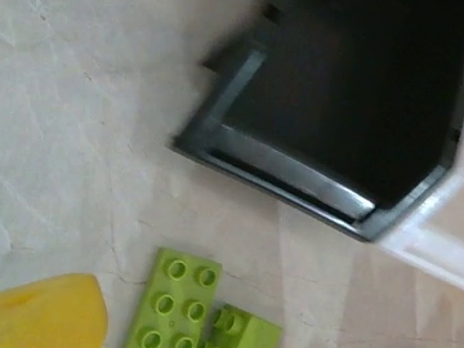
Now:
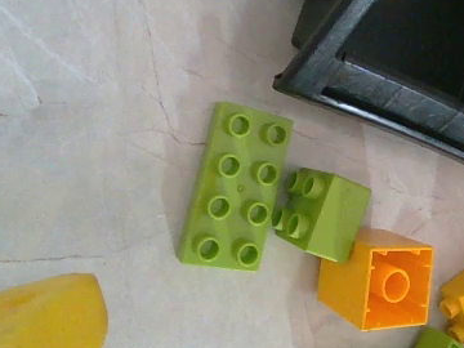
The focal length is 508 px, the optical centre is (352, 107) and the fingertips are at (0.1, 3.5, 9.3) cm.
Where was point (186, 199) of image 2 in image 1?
[124, 332]
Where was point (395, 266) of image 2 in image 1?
out of view
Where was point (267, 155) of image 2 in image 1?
[198, 294]
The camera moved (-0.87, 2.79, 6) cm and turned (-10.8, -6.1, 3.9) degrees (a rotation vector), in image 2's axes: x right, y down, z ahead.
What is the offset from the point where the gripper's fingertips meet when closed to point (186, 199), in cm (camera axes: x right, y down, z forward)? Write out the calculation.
In image 1: (124, 332)
Lens distortion: small, but there's too little parallax to triangulate reliably
Depth by eye ≈ 19.9 cm
Right of the camera = (x - centre x) × depth / focal length = (186 - 352) × 19.9 / 508 = -6.5 cm
Down from the camera = (y - centre y) × depth / focal length = (199 - 107) × 19.9 / 508 = 3.6 cm
Offset = (right, down, depth) - fingertips = (-6.5, 3.6, 19.9) - (0.1, 3.5, 9.3) = (-6.6, 0.1, 10.6) cm
Between the fingers? no
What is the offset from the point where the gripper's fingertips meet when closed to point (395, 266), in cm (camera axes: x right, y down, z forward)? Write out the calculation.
In image 1: out of view, so can't triangulate
Depth by eye ≈ 20.7 cm
Right of the camera = (x - centre x) × depth / focal length = (395 - 352) × 20.7 / 508 = 1.8 cm
Down from the camera = (y - centre y) × depth / focal length = (266 - 107) × 20.7 / 508 = 6.5 cm
Offset = (right, down, depth) - fingertips = (1.8, 6.5, 20.7) - (0.1, 3.5, 9.3) = (1.7, 3.0, 11.4) cm
Between the fingers? no
